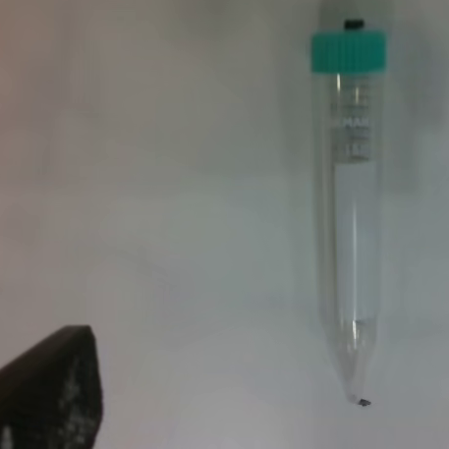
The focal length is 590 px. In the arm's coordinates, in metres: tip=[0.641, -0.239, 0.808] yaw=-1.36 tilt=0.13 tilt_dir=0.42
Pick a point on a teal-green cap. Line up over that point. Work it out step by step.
Teal-green cap: pixel (348, 52)
Spot straight below the gripper: (322, 243)
Offset right in the image ≈ 0.007 m
Offset up in the image ≈ 0.062 m
Image right, in the arm's axes = (cos(yaw), sin(yaw)) = (cos(-1.36), sin(-1.36)) = (0.209, -0.978)
Image up, in the arm's axes = (-sin(yaw), cos(yaw)) = (0.978, 0.209)
Move = offset right × image right + offset up × image up = 0.007 × (0.209, -0.978) + 0.062 × (0.978, 0.209) = (0.062, 0.006) m
Target = tip + move = (0.641, -0.239) + (0.062, 0.006) = (0.703, -0.233) m
Length of the move = √(0.062² + 0.006²) = 0.062 m
Lined up before moving (within 0.02 m)? 0.062 ≥ 0.02, so no
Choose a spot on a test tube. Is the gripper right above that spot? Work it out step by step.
Test tube: pixel (350, 223)
Spot straight below the gripper: (322, 243)
Offset right in the image ≈ 0.010 m
Offset up in the image ≈ 0.007 m
Image right, in the arm's axes = (cos(yaw), sin(yaw)) = (cos(-1.36), sin(-1.36)) = (0.209, -0.978)
Image up, in the arm's axes = (-sin(yaw), cos(yaw)) = (0.978, 0.209)
Move = offset right × image right + offset up × image up = 0.010 × (0.209, -0.978) + 0.007 × (0.978, 0.209) = (0.009, -0.008) m
Target = tip + move = (0.641, -0.239) + (0.009, -0.008) = (0.650, -0.247) m
Length of the move = √(0.009² + (-0.008)²) = 0.012 m
Lined up (within 0.02 m)? 0.012 < 0.02, so yes
